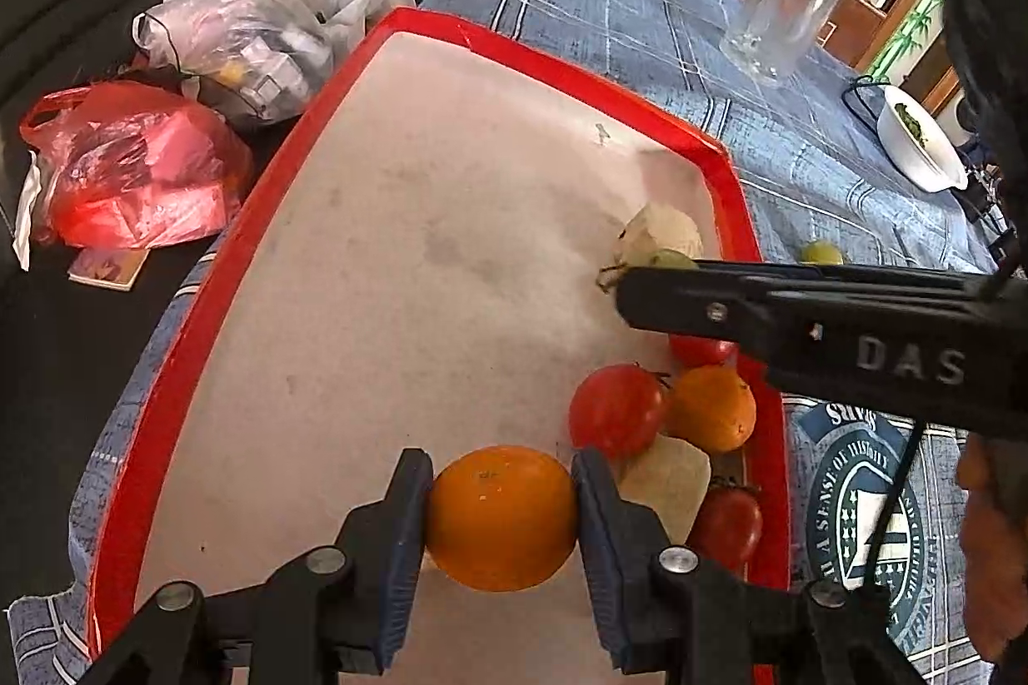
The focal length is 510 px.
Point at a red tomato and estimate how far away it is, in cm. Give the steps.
Pixel: (616, 414)
Opposite edges: (616, 365), (616, 459)
Apparent size = 459 - 365 = 94 px
Actual size ≈ 3.1 cm
Distance from the camera = focal length · actual size / apparent size = 510 · 3.1 / 94 = 16.8 cm
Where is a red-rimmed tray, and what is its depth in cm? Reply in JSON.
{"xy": [444, 98], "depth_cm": 23.4}
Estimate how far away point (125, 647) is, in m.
0.049
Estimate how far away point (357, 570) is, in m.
0.077
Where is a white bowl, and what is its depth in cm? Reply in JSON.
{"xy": [925, 166], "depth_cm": 39.2}
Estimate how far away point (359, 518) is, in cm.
9.1
